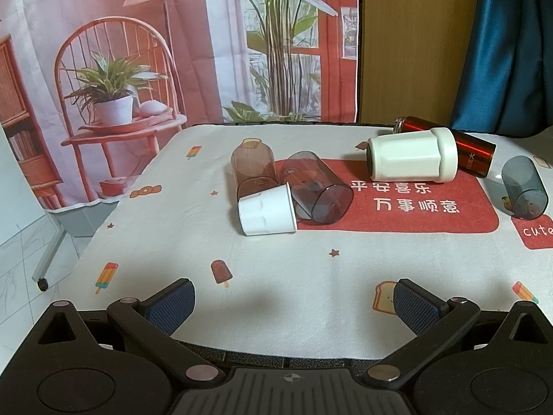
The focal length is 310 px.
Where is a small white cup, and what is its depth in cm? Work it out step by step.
Pixel: (266, 212)
Edges: (240, 219), (294, 207)
Apparent size = sqrt((294 - 240)^2 + (219 - 207)^2) = 55 px
True size ≈ 6.9 cm
Depth = focal length * true size / apparent size = 310 * 6.9 / 55 = 38.9 cm
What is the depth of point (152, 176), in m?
0.54
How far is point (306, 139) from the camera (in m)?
0.61
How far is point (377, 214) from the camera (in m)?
0.43
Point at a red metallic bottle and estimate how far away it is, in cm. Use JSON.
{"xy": [475, 152], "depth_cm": 46.6}
